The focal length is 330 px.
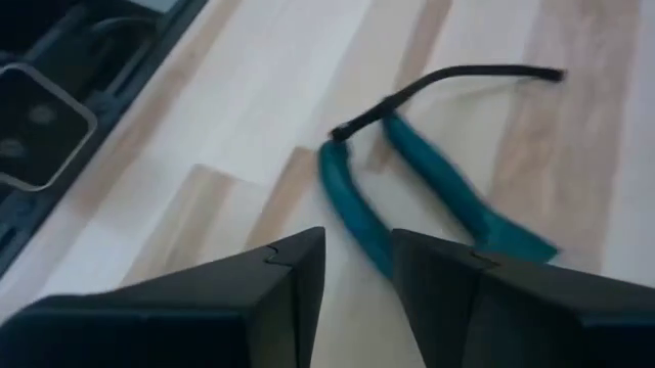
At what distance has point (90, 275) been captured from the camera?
5.66 inches

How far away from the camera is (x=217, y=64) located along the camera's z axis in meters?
0.18

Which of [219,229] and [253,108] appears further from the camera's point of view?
[253,108]

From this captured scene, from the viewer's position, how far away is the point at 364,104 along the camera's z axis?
162mm

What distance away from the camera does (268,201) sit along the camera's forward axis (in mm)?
148

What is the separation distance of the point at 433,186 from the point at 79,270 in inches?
6.21

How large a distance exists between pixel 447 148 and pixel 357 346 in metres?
0.09

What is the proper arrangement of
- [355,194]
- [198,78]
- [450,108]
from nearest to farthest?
[355,194] → [450,108] → [198,78]

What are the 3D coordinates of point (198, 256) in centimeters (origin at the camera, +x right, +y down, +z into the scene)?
(-5.6, 3.0, 14.2)

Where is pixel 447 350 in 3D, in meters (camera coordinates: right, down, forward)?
(0.025, 0.034, 0.068)

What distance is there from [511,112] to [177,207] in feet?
0.52

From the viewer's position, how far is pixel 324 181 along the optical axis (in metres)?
0.14

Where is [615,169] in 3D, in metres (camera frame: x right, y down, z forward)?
(0.120, -0.007, 0.137)

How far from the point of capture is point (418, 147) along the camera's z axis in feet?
0.45

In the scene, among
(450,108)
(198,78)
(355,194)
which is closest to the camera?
(355,194)

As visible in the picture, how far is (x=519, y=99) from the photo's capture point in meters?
0.15

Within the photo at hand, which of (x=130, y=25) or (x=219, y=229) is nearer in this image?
(x=219, y=229)

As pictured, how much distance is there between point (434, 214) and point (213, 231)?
0.10 metres

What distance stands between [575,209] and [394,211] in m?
0.07

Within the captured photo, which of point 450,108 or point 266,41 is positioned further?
point 266,41

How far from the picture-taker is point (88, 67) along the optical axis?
0.17 meters

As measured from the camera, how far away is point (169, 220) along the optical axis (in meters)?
0.15

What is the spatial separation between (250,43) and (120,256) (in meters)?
0.13
